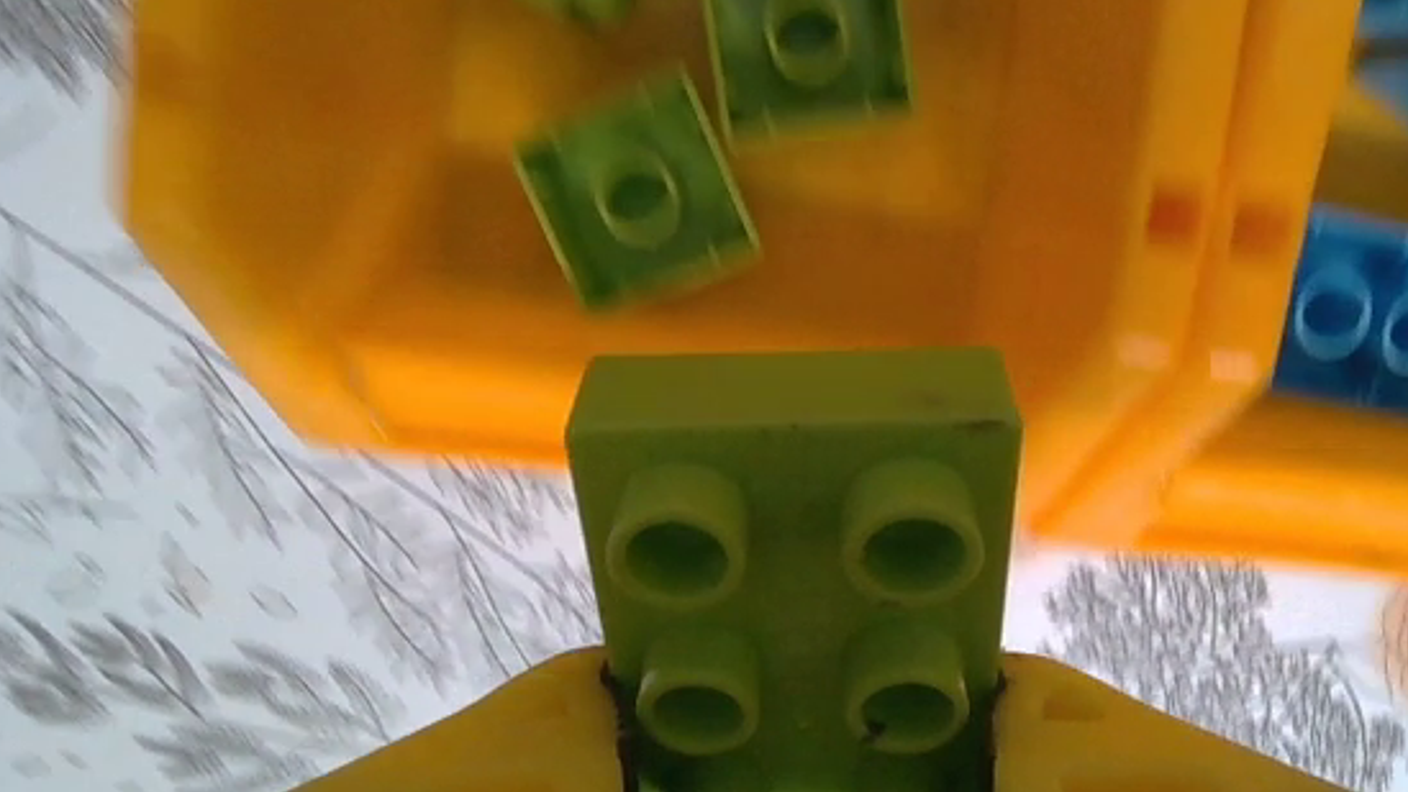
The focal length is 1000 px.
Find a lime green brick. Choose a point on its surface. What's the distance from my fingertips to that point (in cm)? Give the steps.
Where the fingertips would meet: pixel (807, 712), depth ≈ 9.4 cm
Lime green brick: pixel (634, 193), depth ≈ 16.4 cm
Forward = object depth − fingertip depth = 16.4 − 9.4 = 7.0 cm
Right of the fingertips ≈ -2.7 cm
Down from the fingertips ≈ -6.0 cm
Straight-line distance = √(forward² + right² + down²) = √(7.0² + (-2.7)² + (-6.0)²) = 9.6 cm
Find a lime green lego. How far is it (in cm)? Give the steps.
Location: (798, 513)
Edges: (609, 656), (998, 656)
Apparent size = 998 − 609 = 389 px
Actual size ≈ 3.1 cm
Depth = focal length × actual size / apparent size = 1000 × 3.1 / 389 = 8.0 cm
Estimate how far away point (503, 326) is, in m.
0.159
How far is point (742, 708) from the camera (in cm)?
7.9
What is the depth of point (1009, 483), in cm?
7.3
